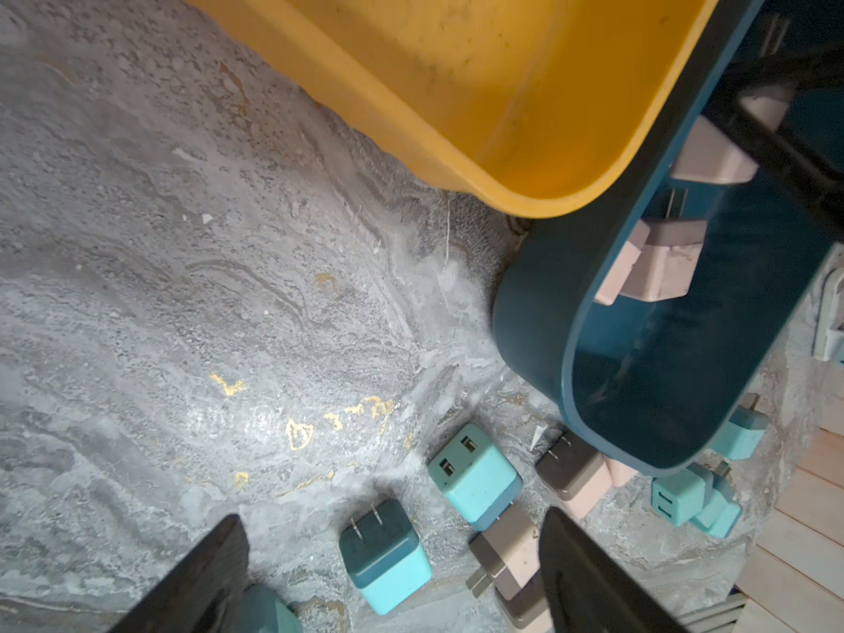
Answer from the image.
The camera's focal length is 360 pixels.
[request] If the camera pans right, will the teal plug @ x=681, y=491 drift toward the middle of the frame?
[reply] yes
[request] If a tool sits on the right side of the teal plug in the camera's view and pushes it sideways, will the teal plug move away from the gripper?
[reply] no
